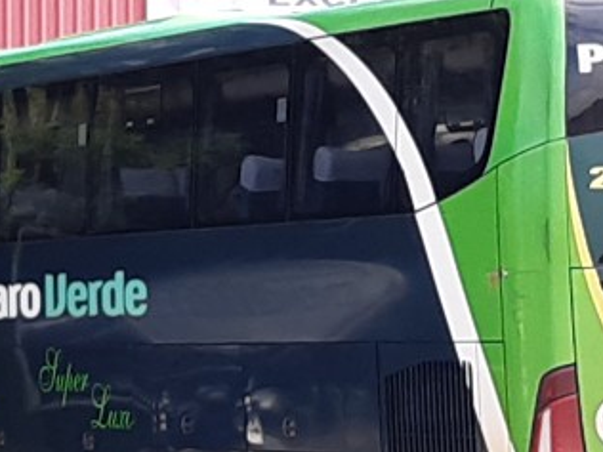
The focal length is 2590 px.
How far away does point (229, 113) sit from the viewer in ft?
50.2

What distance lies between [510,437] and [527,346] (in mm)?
481

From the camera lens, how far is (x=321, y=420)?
1433 centimetres

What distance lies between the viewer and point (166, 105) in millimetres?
15913

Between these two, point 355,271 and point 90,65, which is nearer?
point 355,271

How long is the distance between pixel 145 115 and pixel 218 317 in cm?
159

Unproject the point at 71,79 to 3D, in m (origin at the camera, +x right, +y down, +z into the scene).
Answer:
(-1.51, -0.96, 16.99)

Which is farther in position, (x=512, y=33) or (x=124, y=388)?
(x=124, y=388)

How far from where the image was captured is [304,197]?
47.7ft

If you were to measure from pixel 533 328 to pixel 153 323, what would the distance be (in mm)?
3676

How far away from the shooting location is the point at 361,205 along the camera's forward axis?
1408 centimetres

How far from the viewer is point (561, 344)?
12806 millimetres

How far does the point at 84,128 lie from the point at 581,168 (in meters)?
4.84

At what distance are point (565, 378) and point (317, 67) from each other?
106 inches

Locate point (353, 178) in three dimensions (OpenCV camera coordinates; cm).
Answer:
(29, -26, 1416)

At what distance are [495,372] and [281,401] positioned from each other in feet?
6.42

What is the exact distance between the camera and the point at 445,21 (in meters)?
13.6

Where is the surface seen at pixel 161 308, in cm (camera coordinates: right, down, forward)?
(-86, 50, 1585)

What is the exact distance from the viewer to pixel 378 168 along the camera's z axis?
13938mm

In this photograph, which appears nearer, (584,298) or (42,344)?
(584,298)

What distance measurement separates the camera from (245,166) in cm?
1508
